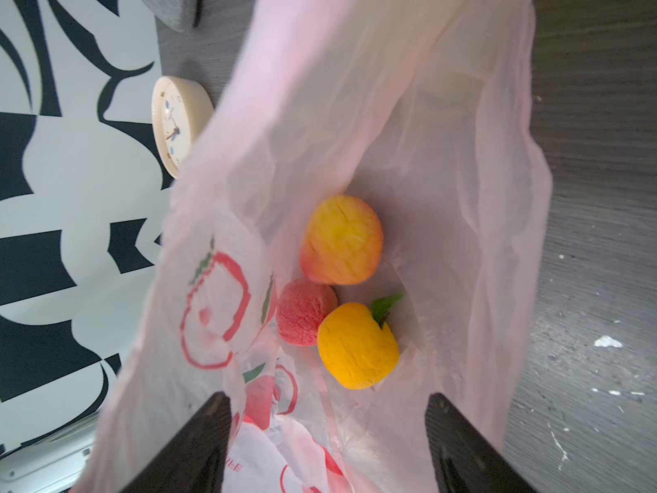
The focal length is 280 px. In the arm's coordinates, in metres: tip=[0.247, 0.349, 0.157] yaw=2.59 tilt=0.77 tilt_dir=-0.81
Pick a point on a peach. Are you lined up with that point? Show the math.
Peach: at (342, 238)
Going straight down, the gripper lands at: (474, 282)
Offset right in the picture ≈ -0.074 m
Offset up in the picture ≈ 0.027 m
Picture right, in the arm's axes = (cos(yaw), sin(yaw)) = (cos(2.59), sin(2.59)) = (-0.852, 0.524)
Picture up, in the arm's axes = (-sin(yaw), cos(yaw)) = (-0.524, -0.852)
Move = offset right × picture right + offset up × picture up = -0.074 × (-0.852, 0.524) + 0.027 × (-0.524, -0.852) = (0.049, -0.062) m
Goal = tip + move = (0.247, 0.349) + (0.049, -0.062) = (0.296, 0.287) m
Length of the move = √(0.049² + (-0.062)²) = 0.079 m
Lined up (within 0.02 m)? 0.079 ≥ 0.02, so no
